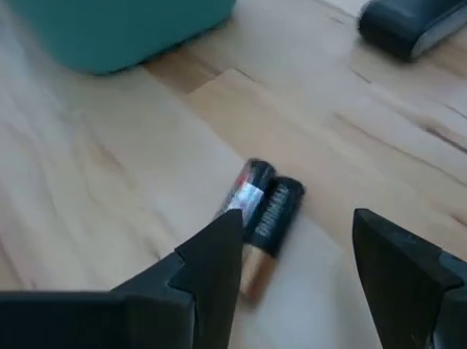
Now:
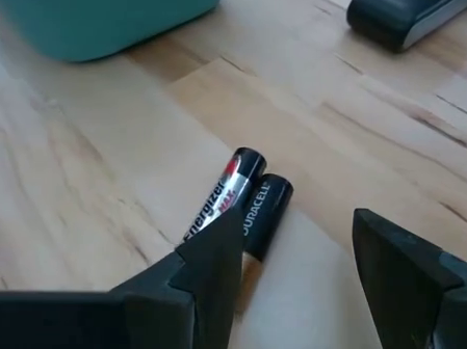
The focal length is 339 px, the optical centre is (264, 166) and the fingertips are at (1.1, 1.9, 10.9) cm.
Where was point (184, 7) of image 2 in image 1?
[198, 21]
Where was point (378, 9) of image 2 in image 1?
[388, 19]
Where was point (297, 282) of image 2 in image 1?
[304, 285]
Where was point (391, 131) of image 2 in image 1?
[400, 141]
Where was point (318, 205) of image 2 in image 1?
[327, 214]
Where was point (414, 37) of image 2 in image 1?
[422, 47]
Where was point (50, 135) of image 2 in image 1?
[73, 146]
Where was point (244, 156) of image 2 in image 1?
[255, 168]
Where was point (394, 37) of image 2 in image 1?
[403, 47]
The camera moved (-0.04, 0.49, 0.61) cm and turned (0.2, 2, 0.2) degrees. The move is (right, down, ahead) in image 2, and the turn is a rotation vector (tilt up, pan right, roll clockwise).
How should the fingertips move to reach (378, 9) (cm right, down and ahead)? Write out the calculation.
In image 1: (388, 19)
Lens distortion: small
With the camera's turn undone = (388, 19) rotated by (-0.2, -2, -0.2) degrees = (374, 22)
Disparity in y = 22 - 9 = 13 px
Pixels from centre = 22 - 166 = -144 px
Depth = (focal length × move down - pixels from centre × move ahead) / disparity = (339 × 0.49 - (-144) × 0.61) / 13 = (166.11 - (-87.84)) / 13 = 253.95 / 13 = 19.5 cm
Right of the camera = (x - centre x) × depth / focal length = (378 - 264) × 19.5 / 339 = 6.6 cm
Down from the camera = (y - centre y) × depth / focal length = (9 - 166) × 19.5 / 339 = -9.0 cm
From the fingertips = (right, down, depth) - fingertips = (6.6, -9.0, 19.5) - (1.1, 1.9, 10.9) = (5.5, -10.9, 8.6) cm
Would closing now pinch that exact spot? no
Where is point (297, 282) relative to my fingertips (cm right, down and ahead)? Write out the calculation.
In image 1: (304, 285)
Lens distortion: small
With the camera's turn undone = (304, 285) rotated by (-0.2, -2, -0.2) degrees = (293, 286)
Disparity in x = 293 - 297 = -4 px, too small to triangulate
Depth by eye ≈ 12.0 cm
Right of the camera = (x - centre x) × depth / focal length = (297 - 264) × 12.0 / 339 = 1.2 cm
Down from the camera = (y - centre y) × depth / focal length = (282 - 166) × 12.0 / 339 = 4.1 cm
From the fingertips = (right, down, depth) - fingertips = (1.2, 4.1, 12.0) - (1.1, 1.9, 10.9) = (0.1, 2.2, 1.1) cm
Would closing now pinch that exact spot? no
